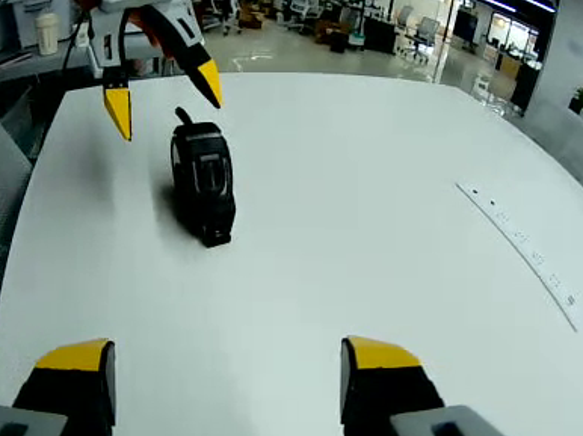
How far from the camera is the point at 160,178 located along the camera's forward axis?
333mm

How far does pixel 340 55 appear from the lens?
3.95 m

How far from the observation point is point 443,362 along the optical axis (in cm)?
23.0

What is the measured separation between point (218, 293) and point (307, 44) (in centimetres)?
465.9

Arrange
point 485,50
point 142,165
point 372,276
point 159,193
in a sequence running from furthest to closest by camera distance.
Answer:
1. point 485,50
2. point 142,165
3. point 159,193
4. point 372,276

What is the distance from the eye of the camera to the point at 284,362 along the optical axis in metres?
0.21

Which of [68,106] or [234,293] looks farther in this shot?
[68,106]

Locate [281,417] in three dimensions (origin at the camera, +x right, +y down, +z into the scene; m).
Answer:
(0.000, 0.133, 0.183)

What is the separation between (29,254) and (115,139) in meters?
0.21

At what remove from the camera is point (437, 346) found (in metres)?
0.24

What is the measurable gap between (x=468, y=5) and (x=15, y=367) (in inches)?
284.09

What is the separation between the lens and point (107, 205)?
287 mm

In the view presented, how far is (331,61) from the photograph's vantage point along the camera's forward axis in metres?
3.62

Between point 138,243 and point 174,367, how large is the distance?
0.402 ft

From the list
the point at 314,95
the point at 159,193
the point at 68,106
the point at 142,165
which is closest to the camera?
the point at 159,193

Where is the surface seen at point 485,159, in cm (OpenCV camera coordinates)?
(39.5, -10.5, 54.7)

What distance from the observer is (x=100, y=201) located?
11.37 inches

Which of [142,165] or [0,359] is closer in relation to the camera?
[0,359]

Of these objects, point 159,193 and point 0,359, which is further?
point 159,193

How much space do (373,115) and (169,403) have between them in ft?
1.84

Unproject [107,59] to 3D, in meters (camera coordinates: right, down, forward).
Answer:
(-0.167, -0.148, 0.234)

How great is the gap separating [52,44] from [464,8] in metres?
6.85

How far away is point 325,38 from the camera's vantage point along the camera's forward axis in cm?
428.2
